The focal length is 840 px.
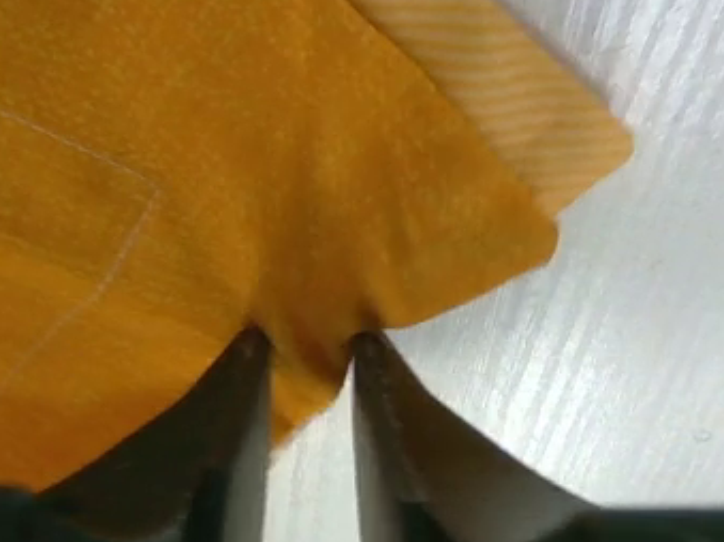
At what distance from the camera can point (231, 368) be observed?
117 mm

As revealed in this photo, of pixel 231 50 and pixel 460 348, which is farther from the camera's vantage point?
pixel 460 348

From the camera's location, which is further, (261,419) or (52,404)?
(52,404)

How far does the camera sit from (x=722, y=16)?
0.11m

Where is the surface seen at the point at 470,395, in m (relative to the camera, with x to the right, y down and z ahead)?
(0.019, 0.022, 0.153)

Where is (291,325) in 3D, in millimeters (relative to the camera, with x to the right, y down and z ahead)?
(-12, 9, 136)

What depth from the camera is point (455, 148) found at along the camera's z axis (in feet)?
0.38

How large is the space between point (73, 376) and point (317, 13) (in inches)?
3.06

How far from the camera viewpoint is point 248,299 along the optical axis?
13.2 cm

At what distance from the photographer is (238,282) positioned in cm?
13.0

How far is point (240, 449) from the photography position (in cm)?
9.0

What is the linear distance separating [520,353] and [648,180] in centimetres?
3.8

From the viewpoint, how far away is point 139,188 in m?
0.12

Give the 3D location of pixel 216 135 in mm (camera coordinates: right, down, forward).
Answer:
(-20, -19, 114)

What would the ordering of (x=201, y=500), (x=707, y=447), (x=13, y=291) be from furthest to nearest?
(x=707, y=447) → (x=13, y=291) → (x=201, y=500)

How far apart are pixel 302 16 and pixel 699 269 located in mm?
75

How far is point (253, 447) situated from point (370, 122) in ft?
0.15

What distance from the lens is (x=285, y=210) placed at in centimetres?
12.2

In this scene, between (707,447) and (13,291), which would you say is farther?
(707,447)

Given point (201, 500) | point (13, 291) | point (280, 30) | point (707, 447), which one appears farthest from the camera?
point (707, 447)

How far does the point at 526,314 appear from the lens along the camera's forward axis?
141 mm
